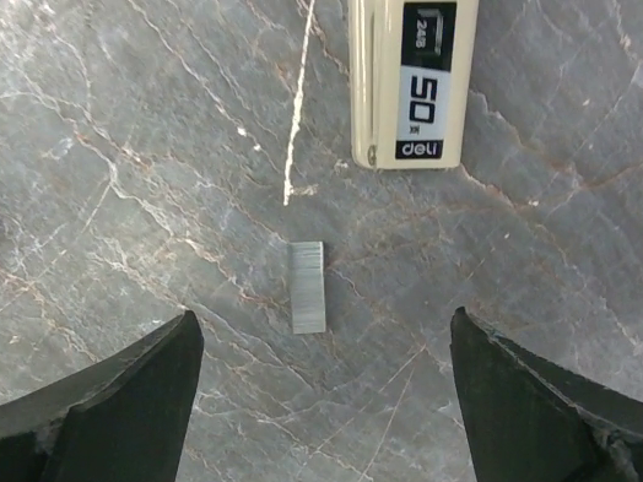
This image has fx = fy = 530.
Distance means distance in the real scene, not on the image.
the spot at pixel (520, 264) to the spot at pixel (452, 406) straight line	62 millimeters
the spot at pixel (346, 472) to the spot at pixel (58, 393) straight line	151 millimeters
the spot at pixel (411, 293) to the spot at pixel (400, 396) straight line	43 millimeters
